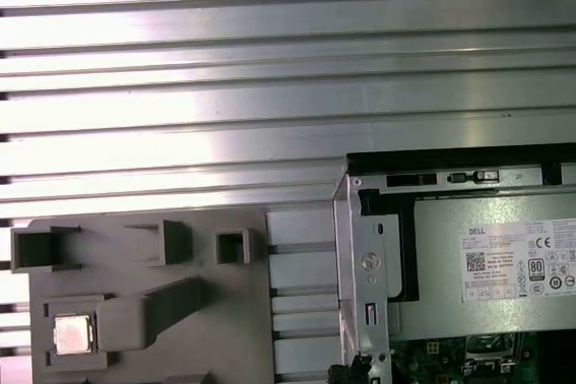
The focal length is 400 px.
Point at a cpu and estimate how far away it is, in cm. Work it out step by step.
Pixel: (71, 333)
Edges: (72, 315), (74, 353)
Span in the image = sqrt((74 - 72)^2 + (353 - 315)^2) = 38 px
Physical span ≈ 3.4 cm
Depth = focal length * physical span / span in the image = 400 * 3.4 / 38 = 35.8 cm
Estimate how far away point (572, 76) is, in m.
0.390
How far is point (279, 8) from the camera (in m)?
0.386
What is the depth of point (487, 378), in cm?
35.9
